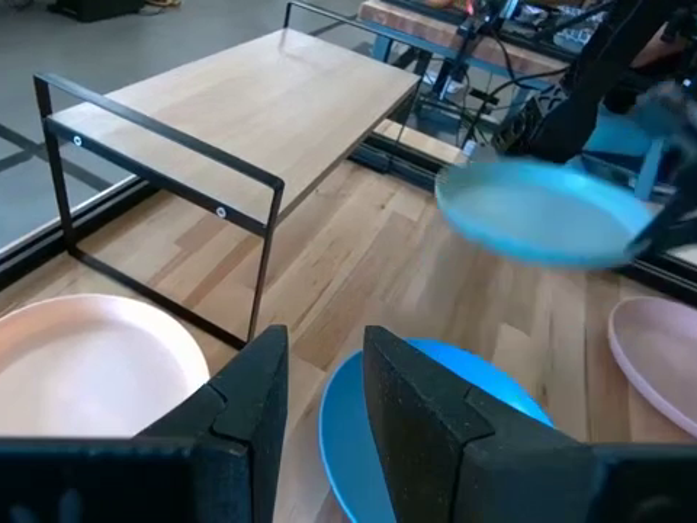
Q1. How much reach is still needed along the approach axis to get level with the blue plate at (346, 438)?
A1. approximately 19.3 cm

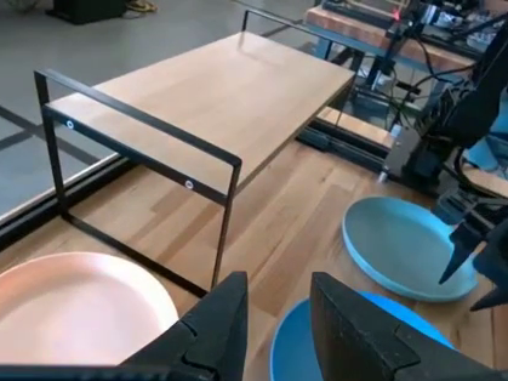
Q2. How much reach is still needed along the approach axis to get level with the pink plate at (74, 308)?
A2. approximately 22.5 cm

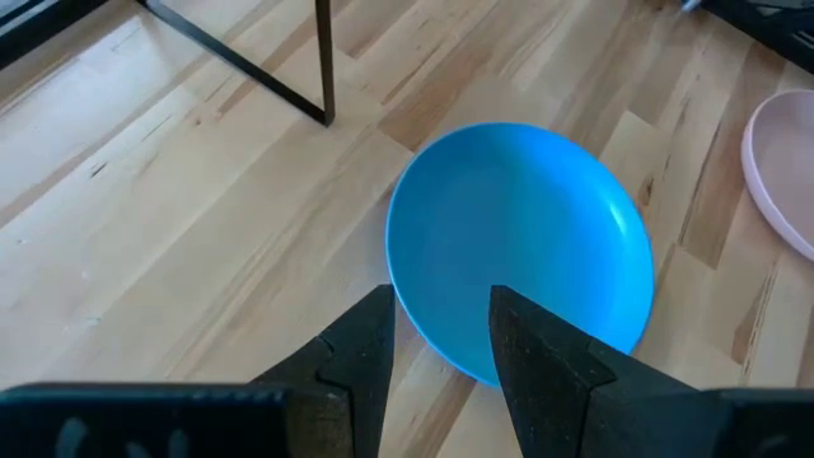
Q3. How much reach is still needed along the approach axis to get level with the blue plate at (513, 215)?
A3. approximately 21.4 cm

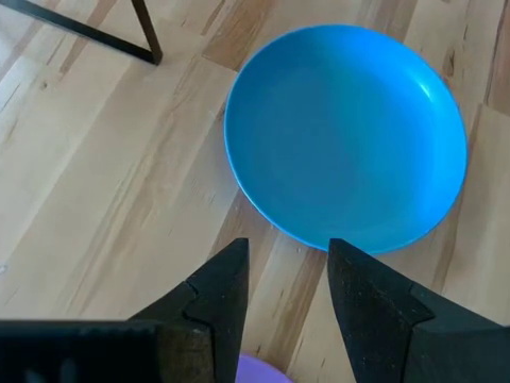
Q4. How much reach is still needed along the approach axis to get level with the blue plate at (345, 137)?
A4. approximately 20.4 cm

